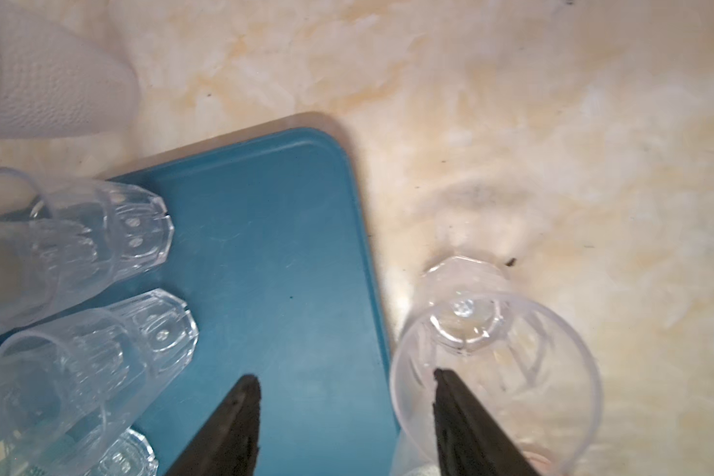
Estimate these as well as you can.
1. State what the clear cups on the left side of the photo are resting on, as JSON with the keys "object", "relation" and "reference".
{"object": "clear cups", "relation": "on", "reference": "blue tray"}
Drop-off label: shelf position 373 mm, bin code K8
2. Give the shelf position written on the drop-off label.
373 mm
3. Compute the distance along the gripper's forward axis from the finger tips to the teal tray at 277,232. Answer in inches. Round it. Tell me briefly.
Looks like 6 in.
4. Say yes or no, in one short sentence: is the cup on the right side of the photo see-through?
Yes, the cup on the right is see-through.
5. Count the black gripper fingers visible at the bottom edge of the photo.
Two gripper fingers.
